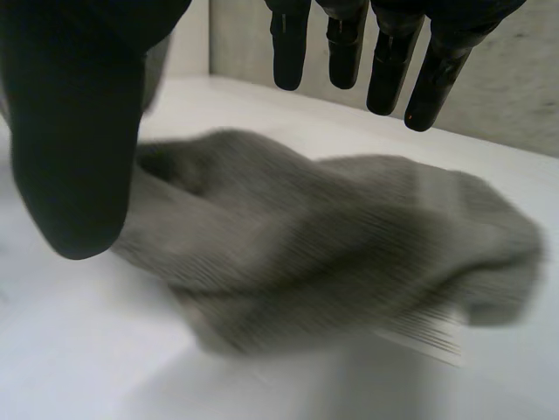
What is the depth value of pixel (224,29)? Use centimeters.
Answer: 89.5 cm
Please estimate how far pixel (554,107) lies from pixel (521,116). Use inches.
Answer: 1.7 in
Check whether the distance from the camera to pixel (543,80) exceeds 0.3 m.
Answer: Yes
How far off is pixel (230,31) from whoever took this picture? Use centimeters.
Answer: 88.6 cm
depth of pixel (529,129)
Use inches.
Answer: 22.2 in
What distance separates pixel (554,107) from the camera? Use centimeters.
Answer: 53.7 cm
